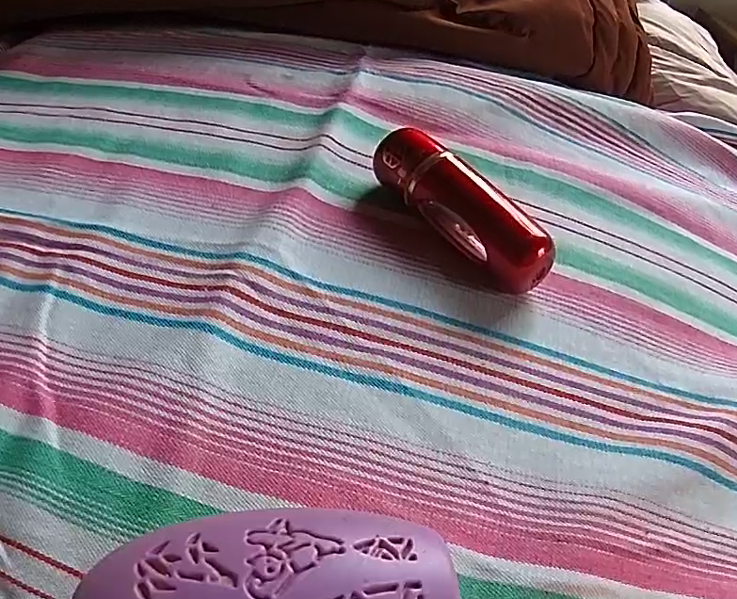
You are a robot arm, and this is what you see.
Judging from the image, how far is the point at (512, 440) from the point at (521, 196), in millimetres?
About 118 millimetres.
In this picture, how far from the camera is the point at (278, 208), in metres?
About 0.191 metres.
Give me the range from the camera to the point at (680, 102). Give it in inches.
About 15.2 inches.
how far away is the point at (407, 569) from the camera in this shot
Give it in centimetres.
About 9.2 centimetres.
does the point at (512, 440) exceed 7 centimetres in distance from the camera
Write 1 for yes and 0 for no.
1
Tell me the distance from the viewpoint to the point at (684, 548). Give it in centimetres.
About 13.5 centimetres.
